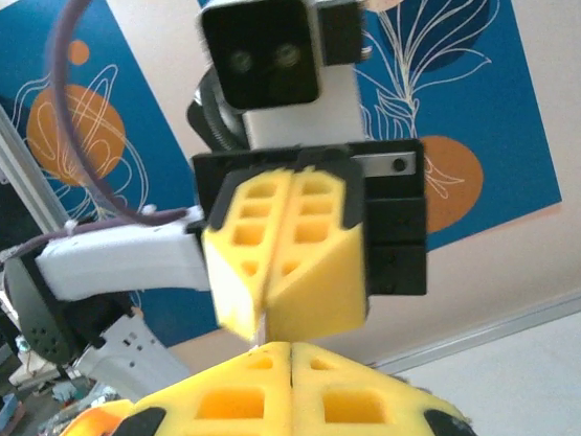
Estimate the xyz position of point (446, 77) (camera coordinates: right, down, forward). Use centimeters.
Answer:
(23.5, -21.2, 61.8)

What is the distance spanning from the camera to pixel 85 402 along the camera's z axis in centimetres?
90.8

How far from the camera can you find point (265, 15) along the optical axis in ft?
0.462

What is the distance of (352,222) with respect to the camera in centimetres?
12.5

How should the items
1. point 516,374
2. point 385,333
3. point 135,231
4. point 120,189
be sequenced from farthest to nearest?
point 385,333 → point 120,189 → point 516,374 → point 135,231

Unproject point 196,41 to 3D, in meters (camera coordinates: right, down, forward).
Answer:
(-0.141, -0.265, 0.612)

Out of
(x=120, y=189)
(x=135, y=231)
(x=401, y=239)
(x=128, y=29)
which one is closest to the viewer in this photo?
(x=401, y=239)

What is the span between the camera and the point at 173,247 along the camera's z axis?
1.031 feet

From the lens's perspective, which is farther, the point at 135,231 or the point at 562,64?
the point at 562,64

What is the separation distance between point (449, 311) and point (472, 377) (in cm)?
16.4

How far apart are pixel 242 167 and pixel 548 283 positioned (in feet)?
2.406

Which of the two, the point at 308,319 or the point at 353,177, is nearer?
the point at 308,319

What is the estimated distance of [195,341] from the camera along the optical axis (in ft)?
2.506

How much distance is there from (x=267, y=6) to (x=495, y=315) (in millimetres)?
752

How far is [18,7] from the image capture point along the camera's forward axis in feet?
1.974

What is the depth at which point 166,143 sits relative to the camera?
66.0 cm

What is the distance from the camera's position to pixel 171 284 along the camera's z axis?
335 millimetres

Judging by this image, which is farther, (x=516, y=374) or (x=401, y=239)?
(x=516, y=374)

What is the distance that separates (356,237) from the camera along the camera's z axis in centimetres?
12.2

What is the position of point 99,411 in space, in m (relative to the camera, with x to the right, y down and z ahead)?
(-0.367, 0.373, 0.786)

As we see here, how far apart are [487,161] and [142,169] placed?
0.557 m

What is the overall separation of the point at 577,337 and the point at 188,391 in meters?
0.676

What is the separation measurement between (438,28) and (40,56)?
0.602 m
